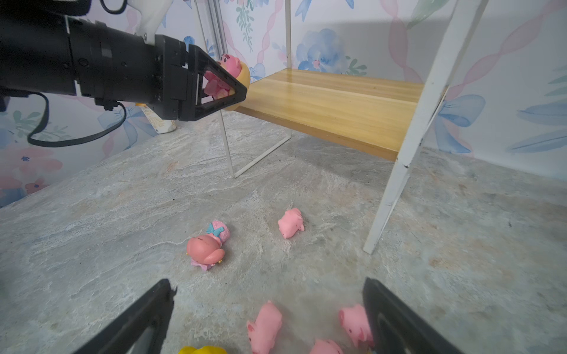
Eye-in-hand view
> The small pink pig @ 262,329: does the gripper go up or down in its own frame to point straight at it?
down
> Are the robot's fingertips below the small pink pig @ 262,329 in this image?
no
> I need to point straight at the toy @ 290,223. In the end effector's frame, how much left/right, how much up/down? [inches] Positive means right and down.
(+1.1, +4.2)
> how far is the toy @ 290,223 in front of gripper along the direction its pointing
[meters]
0.179
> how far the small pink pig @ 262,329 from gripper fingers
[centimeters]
14.5
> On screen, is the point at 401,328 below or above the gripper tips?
below
